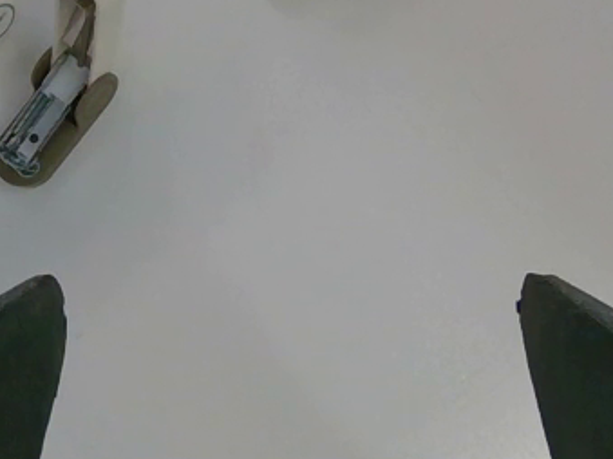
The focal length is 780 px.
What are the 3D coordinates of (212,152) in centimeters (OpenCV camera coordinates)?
(-4.2, -3.4, 34.5)

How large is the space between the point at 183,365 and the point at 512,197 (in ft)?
0.525

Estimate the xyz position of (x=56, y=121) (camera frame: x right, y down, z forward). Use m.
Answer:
(-0.107, -0.046, 0.332)

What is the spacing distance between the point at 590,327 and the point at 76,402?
27.2cm

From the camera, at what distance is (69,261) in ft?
1.129

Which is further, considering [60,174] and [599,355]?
[60,174]

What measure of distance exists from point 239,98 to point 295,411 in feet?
0.455

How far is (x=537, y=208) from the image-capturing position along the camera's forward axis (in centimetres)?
33.8

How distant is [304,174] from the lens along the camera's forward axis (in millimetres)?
343

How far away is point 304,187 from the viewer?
34.2 centimetres

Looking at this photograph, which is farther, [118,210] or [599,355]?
[118,210]

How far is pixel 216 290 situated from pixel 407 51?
0.135 m

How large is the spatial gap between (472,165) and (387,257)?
55mm

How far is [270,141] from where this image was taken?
34.4 cm

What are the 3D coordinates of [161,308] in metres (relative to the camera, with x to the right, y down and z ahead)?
(-0.063, 0.034, 0.341)

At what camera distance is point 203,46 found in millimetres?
348

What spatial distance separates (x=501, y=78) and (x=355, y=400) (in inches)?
6.07

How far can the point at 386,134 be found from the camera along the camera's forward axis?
1.124 ft

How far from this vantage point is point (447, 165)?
1.118 feet

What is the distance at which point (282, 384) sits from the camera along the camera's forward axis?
13.29 inches

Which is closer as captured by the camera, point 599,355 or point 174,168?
point 599,355
